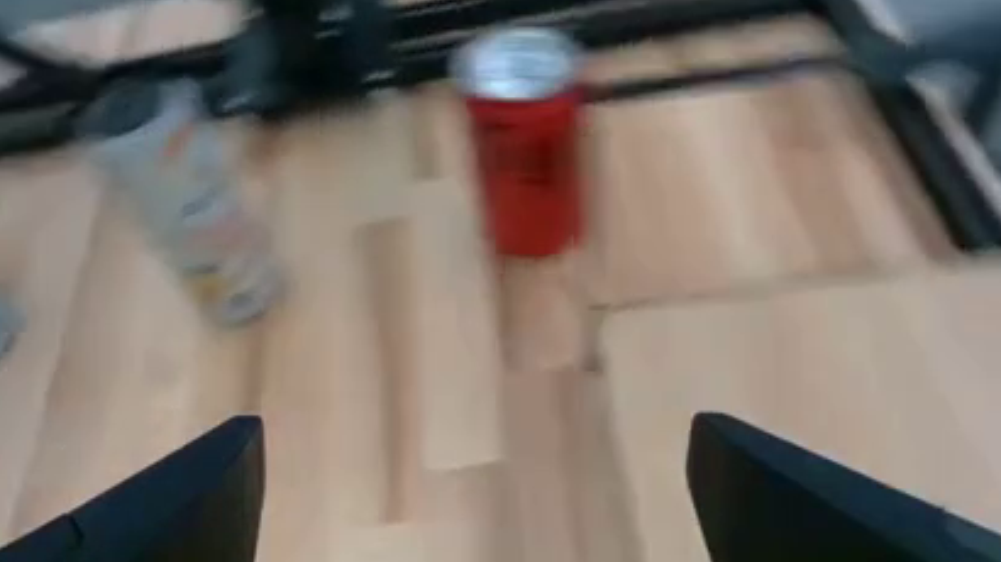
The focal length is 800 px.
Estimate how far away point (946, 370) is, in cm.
34.3
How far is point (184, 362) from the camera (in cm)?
47.8
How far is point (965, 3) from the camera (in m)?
1.74
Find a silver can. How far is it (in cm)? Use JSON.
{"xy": [164, 157], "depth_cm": 37.8}
